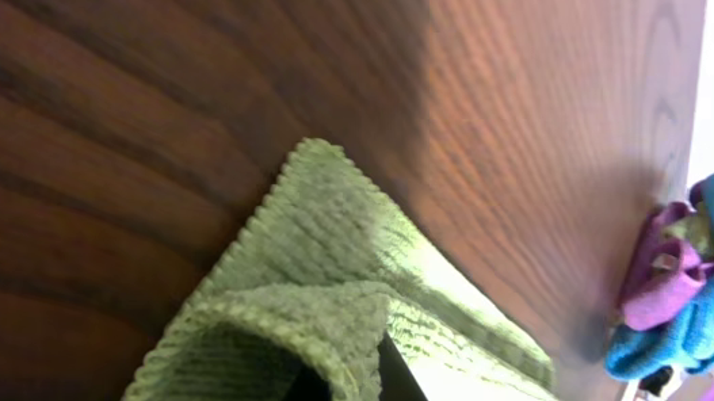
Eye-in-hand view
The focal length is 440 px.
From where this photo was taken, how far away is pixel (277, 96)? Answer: 7.6 cm
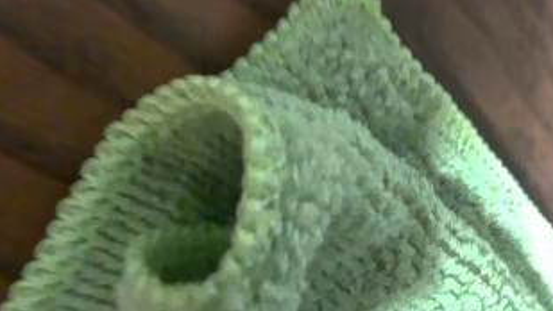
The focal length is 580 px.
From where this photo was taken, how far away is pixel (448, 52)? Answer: 9.6 cm
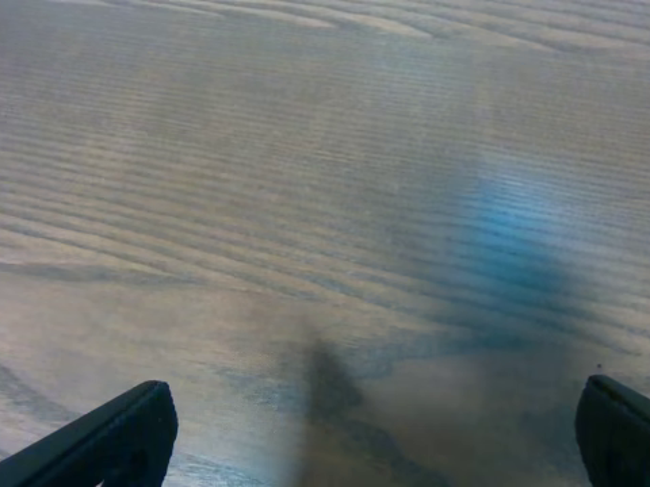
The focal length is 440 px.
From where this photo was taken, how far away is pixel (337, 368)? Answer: 17.8 cm
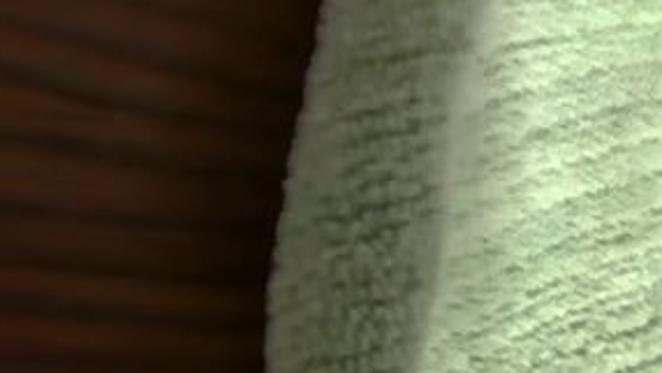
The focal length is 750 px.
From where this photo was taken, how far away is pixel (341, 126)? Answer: 10.5 cm
